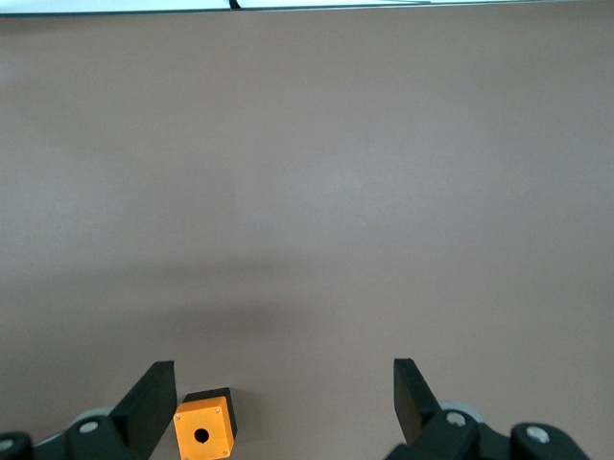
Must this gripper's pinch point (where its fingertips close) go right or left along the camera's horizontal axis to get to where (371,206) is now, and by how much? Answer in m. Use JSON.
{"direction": "right", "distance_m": 0.110}

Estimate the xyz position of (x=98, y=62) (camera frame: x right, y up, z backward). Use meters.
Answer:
(-0.332, 0.266, -0.578)

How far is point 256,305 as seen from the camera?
59.5 centimetres

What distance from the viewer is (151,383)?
129mm

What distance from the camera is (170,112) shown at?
582mm

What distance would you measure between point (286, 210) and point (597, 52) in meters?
0.55

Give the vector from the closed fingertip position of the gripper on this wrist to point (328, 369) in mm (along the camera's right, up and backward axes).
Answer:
(42, -164, -437)

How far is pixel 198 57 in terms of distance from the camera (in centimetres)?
57.8

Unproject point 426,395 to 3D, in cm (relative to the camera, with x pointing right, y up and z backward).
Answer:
(3.8, -5.3, -11.8)

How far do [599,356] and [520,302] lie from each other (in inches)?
6.31

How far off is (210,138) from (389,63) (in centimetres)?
30.6

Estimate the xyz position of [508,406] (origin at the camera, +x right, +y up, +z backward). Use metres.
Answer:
(0.328, -0.289, -0.605)

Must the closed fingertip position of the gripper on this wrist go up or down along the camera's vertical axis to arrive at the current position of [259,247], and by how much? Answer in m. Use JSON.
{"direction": "up", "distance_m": 0.034}

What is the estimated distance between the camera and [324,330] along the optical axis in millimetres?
598

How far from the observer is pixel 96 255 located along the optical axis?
59.0cm

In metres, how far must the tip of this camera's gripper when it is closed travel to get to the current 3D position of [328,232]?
0.43

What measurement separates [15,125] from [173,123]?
249 millimetres

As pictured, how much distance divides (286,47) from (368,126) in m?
0.18

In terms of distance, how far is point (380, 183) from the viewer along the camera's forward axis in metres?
0.59

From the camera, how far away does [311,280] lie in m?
0.59

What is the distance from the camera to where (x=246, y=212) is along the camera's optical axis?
589mm

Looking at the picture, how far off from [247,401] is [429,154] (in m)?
0.49
